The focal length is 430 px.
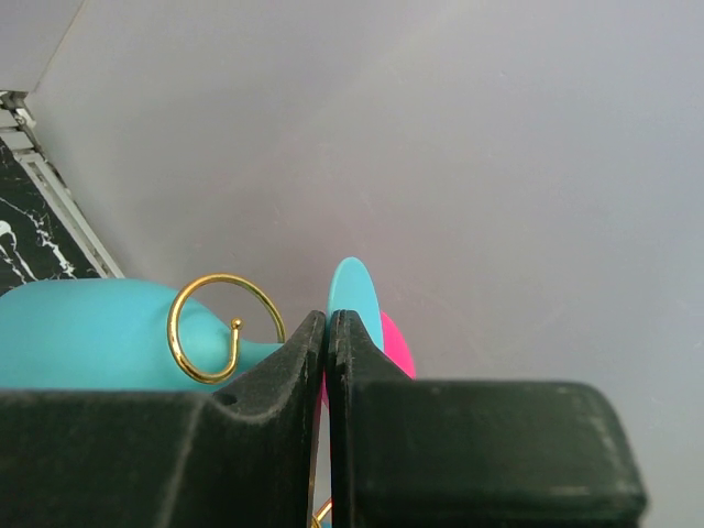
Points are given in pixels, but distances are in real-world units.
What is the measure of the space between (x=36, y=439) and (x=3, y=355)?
18.3 cm

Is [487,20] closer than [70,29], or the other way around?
[487,20]

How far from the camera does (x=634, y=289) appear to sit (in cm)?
30.4

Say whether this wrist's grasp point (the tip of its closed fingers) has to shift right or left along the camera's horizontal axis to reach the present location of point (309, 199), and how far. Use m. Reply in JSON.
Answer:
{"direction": "left", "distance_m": 0.031}

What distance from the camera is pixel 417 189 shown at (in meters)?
0.348

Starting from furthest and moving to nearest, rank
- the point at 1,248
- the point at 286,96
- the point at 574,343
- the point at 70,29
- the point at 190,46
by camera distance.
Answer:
the point at 70,29, the point at 1,248, the point at 190,46, the point at 286,96, the point at 574,343

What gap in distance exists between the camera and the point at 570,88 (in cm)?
27.8

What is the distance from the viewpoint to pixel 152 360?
0.176m

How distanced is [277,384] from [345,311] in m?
0.059

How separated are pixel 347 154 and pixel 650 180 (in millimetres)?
219

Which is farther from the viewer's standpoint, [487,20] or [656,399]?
[656,399]

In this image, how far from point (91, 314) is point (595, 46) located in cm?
31.5

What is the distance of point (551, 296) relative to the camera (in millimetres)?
332

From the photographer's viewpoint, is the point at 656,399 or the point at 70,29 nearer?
the point at 656,399

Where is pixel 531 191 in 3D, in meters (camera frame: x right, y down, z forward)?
(0.129, -0.055, 0.310)

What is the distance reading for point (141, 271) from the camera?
0.536 metres

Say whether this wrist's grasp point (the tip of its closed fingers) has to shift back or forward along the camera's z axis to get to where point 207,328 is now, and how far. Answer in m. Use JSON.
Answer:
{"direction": "forward", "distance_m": 0.034}

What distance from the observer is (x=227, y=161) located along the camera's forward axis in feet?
1.387

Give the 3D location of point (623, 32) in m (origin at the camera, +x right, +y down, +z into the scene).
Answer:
(0.163, -0.142, 0.258)

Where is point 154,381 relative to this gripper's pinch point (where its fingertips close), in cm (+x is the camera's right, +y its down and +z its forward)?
(-7.3, 2.9, 2.6)

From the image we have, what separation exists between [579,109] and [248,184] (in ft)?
0.945

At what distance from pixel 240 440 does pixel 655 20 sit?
0.325 metres

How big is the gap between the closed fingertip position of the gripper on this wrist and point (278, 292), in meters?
0.312

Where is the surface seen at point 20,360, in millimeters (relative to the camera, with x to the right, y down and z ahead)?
(-131, 36, 169)

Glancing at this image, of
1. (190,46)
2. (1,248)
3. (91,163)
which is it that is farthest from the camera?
(91,163)

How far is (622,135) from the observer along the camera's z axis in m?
0.275

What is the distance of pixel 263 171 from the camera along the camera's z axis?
1.338 feet
